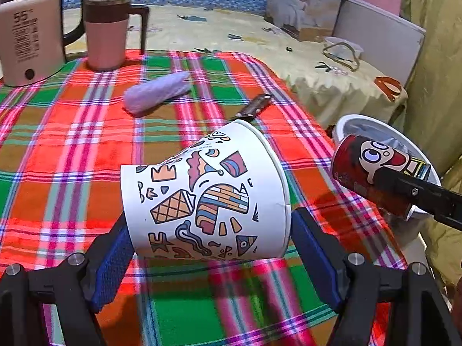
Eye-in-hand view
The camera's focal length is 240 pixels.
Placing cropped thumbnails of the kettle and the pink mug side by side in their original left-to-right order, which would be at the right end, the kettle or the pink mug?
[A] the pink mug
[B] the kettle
A
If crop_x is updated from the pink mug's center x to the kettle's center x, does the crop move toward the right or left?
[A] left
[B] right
A
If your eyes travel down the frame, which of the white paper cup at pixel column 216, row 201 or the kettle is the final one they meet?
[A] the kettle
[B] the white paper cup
B
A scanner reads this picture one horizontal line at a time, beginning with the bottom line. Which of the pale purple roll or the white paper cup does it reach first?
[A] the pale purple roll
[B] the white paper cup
B
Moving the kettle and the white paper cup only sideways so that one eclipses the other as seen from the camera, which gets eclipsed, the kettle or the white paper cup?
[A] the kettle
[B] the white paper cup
A
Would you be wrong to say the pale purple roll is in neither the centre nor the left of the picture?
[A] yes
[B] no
A
